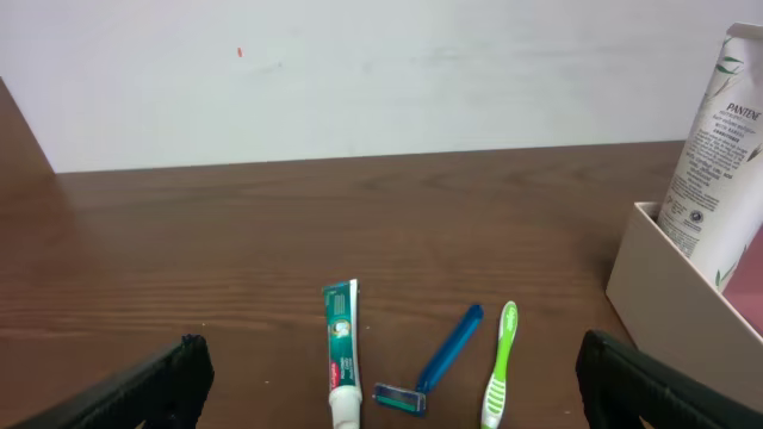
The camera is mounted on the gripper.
Would the NumPy slice img[:, img.shape[1] // 2:] include the Pantene tube at pixel column 711, row 213?
(a) yes
(b) no
Answer: a
Placing cropped thumbnails of the toothbrush at pixel column 494, row 403 and the Pantene tube at pixel column 711, row 213 side by side in their original left-to-right order, which would be at the left end, the toothbrush at pixel column 494, row 403 or the Pantene tube at pixel column 711, row 213?
(a) the Pantene tube
(b) the toothbrush
Answer: b
To measure how far the toothbrush at pixel column 494, row 403 is from the gripper, holding the tape's zero end at the toothbrush at pixel column 494, row 403, which way would the tape run as seen from the camera, left or right?
(a) left
(b) right
Answer: a
